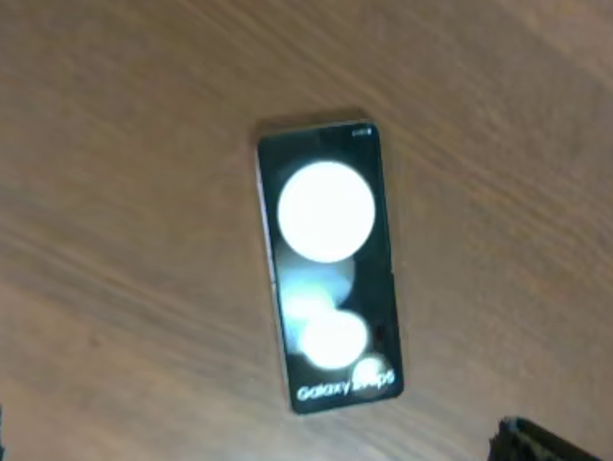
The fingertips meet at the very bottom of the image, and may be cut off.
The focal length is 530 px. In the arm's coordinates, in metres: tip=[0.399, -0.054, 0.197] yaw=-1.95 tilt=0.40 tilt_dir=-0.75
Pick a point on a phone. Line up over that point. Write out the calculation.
Phone: at (321, 172)
Going straight down, the gripper lands at: (197, 283)
Error right in the image ≈ 0.070 m
Error up in the image ≈ 0.065 m
Image right, in the arm's axes = (cos(yaw), sin(yaw)) = (cos(-1.95), sin(-1.95)) = (-0.370, -0.929)
Image up, in the arm's axes = (-sin(yaw), cos(yaw)) = (0.929, -0.370)
Move = error right × image right + error up × image up = 0.070 × (-0.370, -0.929) + 0.065 × (0.929, -0.370) = (0.034, -0.089) m
New position = tip + move = (0.399, -0.054) + (0.034, -0.089) = (0.433, -0.143) m
Distance to move = √(0.034² + (-0.089)²) = 0.095 m
Lined up before moving (within 0.02 m)? 0.095 ≥ 0.02, so no
